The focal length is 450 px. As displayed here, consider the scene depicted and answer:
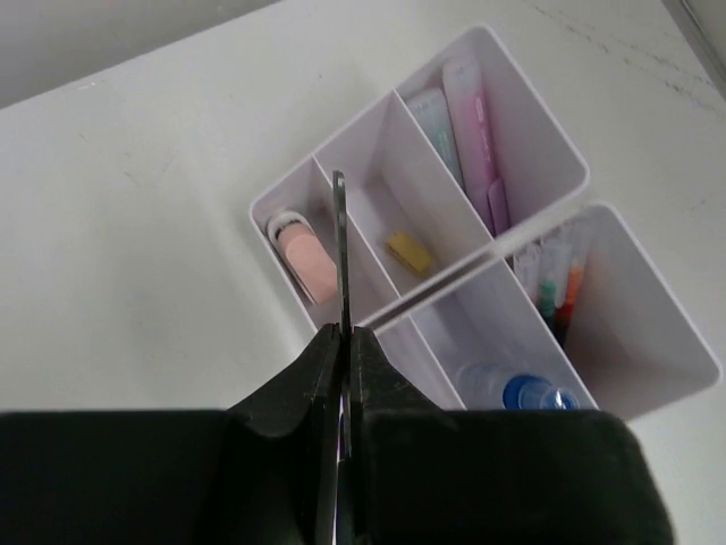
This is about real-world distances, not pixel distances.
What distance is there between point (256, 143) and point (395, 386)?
0.960ft

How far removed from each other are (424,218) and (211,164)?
6.60 inches

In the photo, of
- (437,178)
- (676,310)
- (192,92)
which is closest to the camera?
(676,310)

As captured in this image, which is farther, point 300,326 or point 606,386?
point 300,326

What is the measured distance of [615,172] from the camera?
34.2cm

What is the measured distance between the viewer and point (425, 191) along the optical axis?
25.9cm

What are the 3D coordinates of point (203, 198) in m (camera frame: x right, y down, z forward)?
(-0.121, -0.060, 0.329)

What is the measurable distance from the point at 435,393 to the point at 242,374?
0.455 feet

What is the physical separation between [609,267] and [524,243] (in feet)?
0.149

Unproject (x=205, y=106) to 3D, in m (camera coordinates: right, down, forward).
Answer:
(-0.124, -0.133, 0.340)

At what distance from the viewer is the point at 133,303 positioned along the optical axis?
1.037 feet

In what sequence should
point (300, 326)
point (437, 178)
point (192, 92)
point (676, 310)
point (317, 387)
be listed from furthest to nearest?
point (192, 92)
point (300, 326)
point (437, 178)
point (676, 310)
point (317, 387)

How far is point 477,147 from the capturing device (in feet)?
0.805

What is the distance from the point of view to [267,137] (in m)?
0.338

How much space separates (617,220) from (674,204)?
194 millimetres

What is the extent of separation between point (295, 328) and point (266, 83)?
7.56 inches

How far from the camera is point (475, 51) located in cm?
21.8

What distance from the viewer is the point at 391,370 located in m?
0.097

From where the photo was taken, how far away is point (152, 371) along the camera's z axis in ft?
1.015

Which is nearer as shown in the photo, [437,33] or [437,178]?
[437,178]

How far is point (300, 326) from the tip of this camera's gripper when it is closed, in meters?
0.173

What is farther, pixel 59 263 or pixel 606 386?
pixel 59 263

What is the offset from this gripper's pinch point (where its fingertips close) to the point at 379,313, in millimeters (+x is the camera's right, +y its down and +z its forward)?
(13, 2, 85)

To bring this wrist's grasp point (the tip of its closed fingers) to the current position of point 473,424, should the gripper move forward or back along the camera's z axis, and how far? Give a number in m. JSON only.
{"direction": "back", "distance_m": 0.117}

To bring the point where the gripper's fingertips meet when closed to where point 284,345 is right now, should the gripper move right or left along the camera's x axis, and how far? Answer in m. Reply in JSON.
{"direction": "left", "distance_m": 0.052}

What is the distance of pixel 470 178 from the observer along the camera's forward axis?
0.846 feet

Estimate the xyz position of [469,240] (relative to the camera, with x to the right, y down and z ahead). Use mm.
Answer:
(55, -21, 237)
